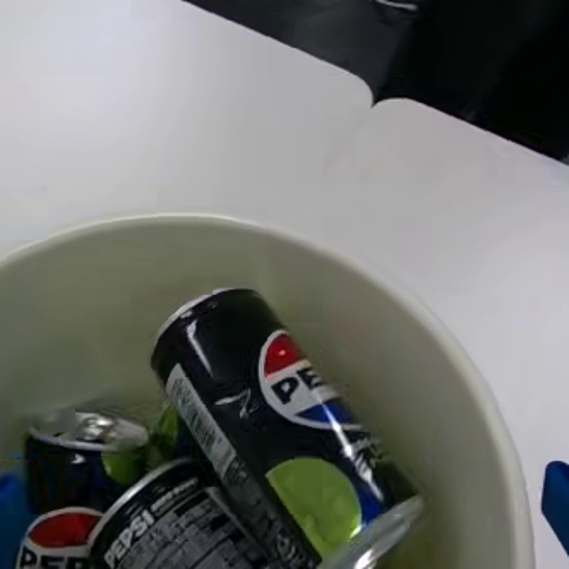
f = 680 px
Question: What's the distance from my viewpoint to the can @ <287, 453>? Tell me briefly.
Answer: Roughly 22 cm.

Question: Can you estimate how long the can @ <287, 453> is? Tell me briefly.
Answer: It measures roughly 11 cm.

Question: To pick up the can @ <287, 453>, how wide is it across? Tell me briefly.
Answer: Around 5 cm across.

